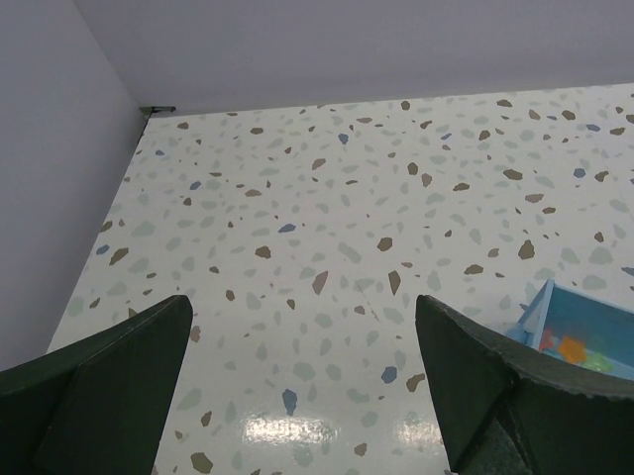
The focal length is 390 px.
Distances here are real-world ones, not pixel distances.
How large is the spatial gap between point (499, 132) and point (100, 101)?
1.737 feet

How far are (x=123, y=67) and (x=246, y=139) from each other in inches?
8.47

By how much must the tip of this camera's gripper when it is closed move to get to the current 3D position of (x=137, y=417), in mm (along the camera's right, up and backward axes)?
(-43, -24, 44)

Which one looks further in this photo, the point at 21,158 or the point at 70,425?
the point at 21,158

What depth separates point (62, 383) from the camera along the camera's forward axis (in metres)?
0.075

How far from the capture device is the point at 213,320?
382mm

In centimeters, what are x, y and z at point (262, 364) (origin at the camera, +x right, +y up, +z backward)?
(-5.6, -11.3, -35.1)

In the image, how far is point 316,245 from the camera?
0.417m

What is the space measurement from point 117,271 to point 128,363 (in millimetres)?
377

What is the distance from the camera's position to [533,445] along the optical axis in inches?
2.65

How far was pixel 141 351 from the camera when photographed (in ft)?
0.350

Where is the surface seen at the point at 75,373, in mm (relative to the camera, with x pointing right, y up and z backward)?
(-51, -27, -79)

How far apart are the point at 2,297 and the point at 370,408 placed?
0.368m

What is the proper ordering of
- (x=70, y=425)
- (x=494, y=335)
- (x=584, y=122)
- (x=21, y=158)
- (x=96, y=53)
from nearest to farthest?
(x=70, y=425), (x=494, y=335), (x=21, y=158), (x=584, y=122), (x=96, y=53)

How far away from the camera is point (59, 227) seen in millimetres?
445

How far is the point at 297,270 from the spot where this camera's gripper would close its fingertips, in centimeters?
25.5

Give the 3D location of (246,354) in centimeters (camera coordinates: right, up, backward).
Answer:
(-7.2, -10.6, -35.8)

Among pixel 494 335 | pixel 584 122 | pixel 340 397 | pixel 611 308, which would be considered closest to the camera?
pixel 494 335

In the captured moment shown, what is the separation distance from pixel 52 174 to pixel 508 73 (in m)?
0.597

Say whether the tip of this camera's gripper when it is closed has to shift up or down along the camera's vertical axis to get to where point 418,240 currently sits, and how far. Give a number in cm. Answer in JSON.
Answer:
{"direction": "up", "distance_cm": 2.4}

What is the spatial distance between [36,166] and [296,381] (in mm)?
364

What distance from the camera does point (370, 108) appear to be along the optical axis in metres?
0.533

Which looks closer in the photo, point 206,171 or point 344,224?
point 344,224

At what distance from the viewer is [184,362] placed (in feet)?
1.184

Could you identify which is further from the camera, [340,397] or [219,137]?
[219,137]

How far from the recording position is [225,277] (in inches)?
16.08

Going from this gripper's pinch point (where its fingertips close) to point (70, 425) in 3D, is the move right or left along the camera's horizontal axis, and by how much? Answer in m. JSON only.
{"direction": "left", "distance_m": 0.043}
